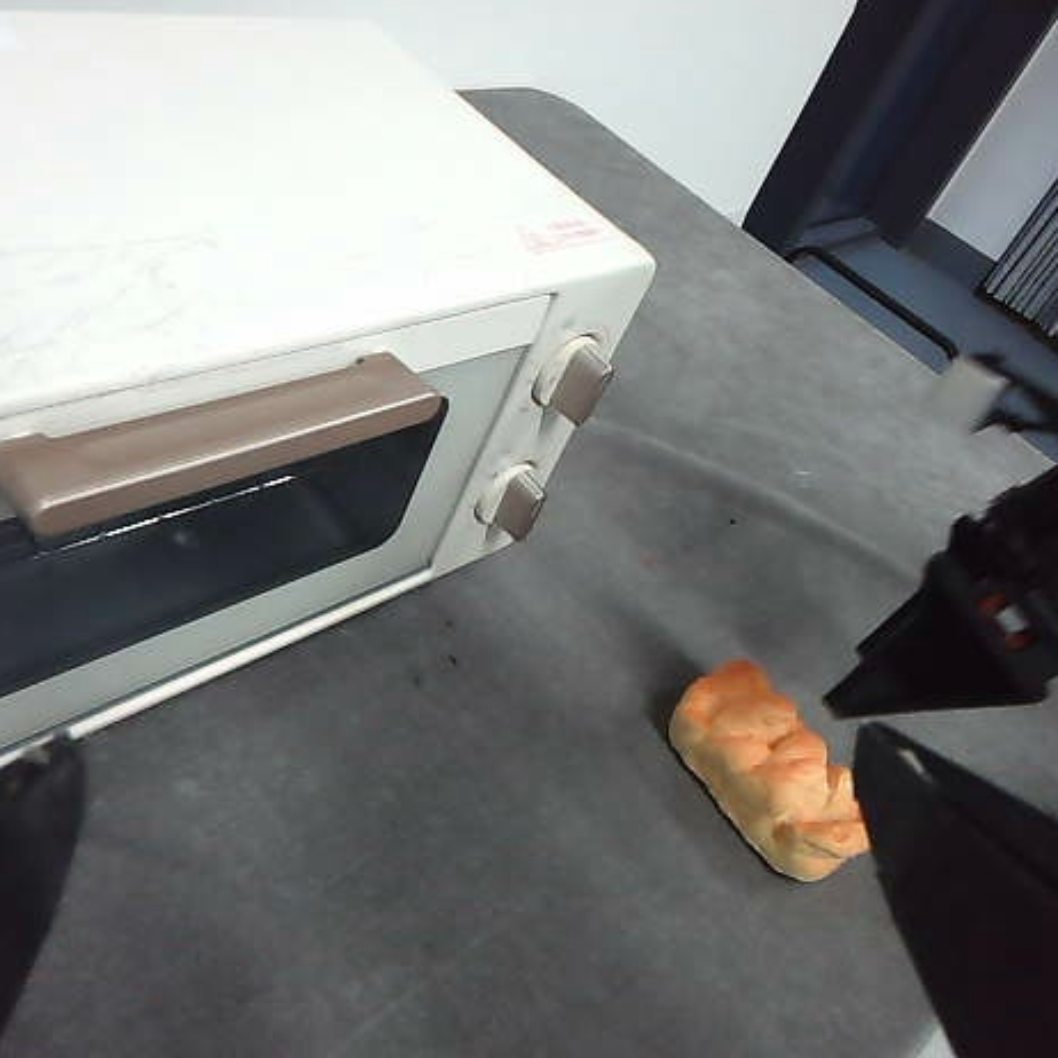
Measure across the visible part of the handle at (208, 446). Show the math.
Physical size ≈ 13.2 cm
Opposite edges: (0, 494), (435, 394)
Apparent size = √((435 - 0)² + (494 - 394)²) = 446 px
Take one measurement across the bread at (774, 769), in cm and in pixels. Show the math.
Physical size ≈ 5.7 cm
Opposite edges: (723, 813), (816, 734)
Apparent size = √((816 - 723)² + (813 - 734)²) = 122 px
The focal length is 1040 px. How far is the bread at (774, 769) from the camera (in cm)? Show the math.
Distance from the camera = focal length · physical size / apparent size = 1040 · 5.7 / 122 = 48.6 cm
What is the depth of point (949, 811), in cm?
9.7
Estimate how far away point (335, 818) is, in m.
0.43
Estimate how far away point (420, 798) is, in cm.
45.0
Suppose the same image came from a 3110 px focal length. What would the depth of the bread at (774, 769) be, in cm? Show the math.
Distance from the camera = focal length · physical size / apparent size = 3110 · 5.7 / 122 = 145.3 cm
